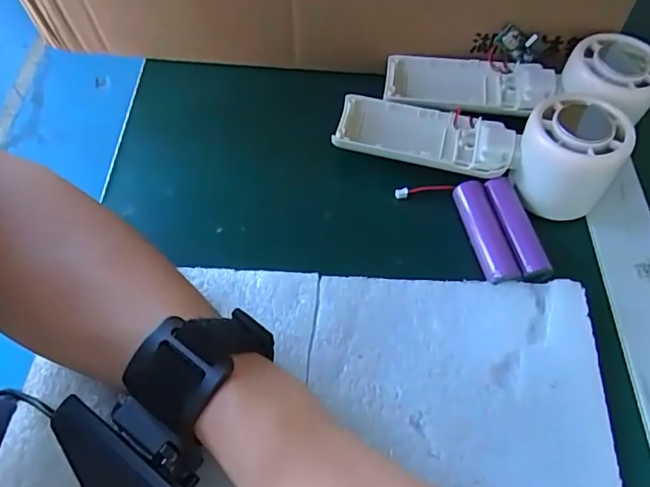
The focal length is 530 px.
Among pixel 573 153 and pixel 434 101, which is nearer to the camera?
pixel 573 153

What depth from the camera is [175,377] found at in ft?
0.653

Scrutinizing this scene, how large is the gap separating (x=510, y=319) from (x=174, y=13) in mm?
286

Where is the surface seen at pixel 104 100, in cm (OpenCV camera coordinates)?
(-60.0, -38.9, 144.3)

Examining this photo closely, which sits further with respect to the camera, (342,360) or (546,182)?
(546,182)

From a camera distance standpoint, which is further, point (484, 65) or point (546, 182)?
point (484, 65)

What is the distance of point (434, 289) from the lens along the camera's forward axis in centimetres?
28.9

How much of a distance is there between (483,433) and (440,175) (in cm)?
15.3

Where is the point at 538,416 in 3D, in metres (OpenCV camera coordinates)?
(0.101, 0.082, 0.250)

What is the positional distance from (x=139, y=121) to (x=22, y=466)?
0.806 ft

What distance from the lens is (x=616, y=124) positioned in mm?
296

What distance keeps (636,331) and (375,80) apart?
0.237m

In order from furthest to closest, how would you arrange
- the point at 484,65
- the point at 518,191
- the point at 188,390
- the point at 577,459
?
the point at 484,65
the point at 518,191
the point at 577,459
the point at 188,390

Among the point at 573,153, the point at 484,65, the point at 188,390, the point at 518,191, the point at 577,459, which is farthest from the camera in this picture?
the point at 484,65

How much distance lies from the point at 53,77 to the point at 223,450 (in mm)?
1529

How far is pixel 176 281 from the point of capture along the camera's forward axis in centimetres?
24.5

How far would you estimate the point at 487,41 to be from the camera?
0.350m

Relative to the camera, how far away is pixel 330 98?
383 mm

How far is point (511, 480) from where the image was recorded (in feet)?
0.779

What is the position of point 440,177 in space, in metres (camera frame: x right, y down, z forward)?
(0.072, -0.041, 0.327)

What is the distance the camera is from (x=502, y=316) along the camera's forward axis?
0.275 m

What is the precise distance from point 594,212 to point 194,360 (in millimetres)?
252

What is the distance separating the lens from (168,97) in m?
0.390
